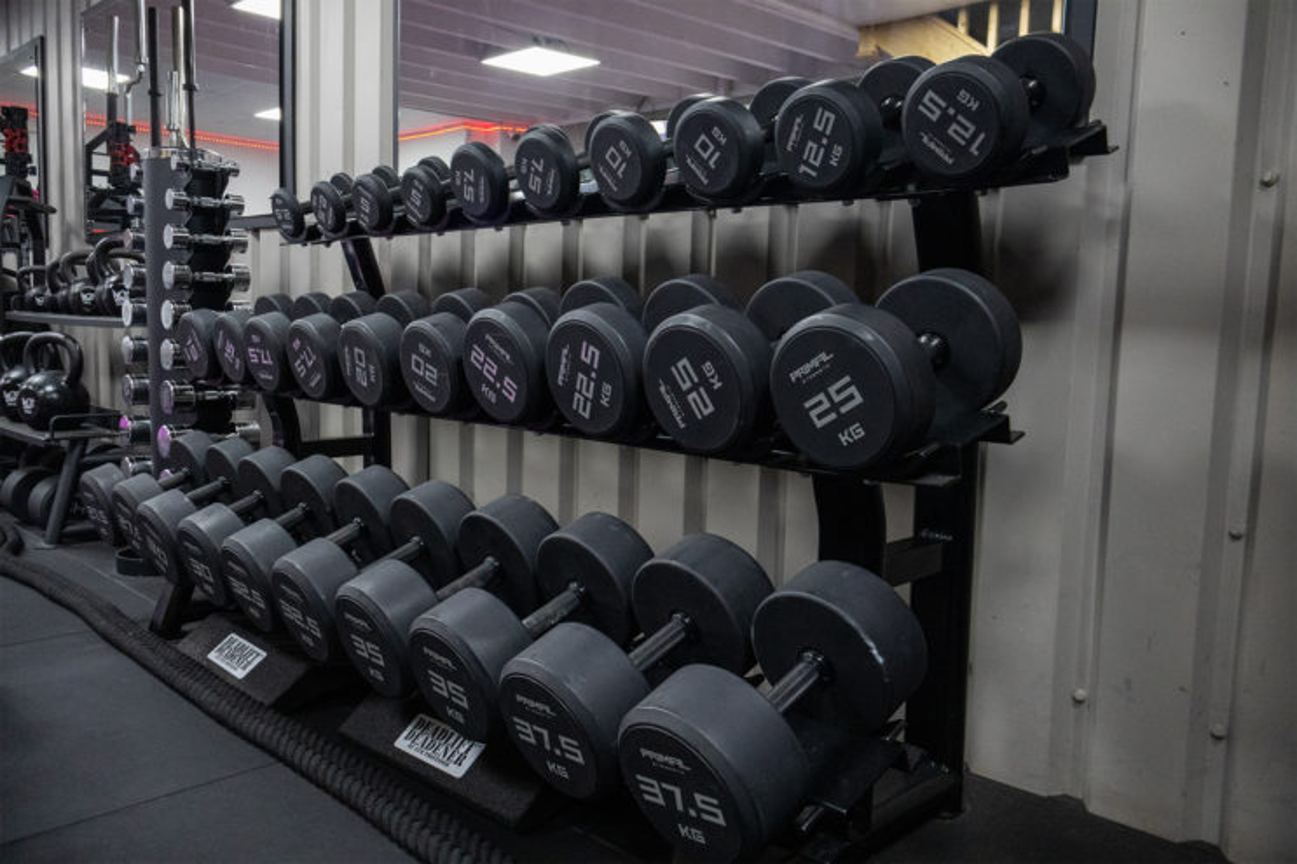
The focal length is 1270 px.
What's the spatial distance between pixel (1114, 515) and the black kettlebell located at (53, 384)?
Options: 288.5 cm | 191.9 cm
288.5 cm

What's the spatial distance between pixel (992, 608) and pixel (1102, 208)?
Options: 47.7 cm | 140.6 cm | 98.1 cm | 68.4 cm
68.4 cm

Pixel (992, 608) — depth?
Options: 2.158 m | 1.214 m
2.158 m

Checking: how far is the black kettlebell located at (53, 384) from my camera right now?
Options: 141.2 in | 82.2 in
141.2 in

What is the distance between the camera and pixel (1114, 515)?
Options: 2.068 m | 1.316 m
2.068 m

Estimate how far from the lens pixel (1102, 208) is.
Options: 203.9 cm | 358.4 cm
203.9 cm

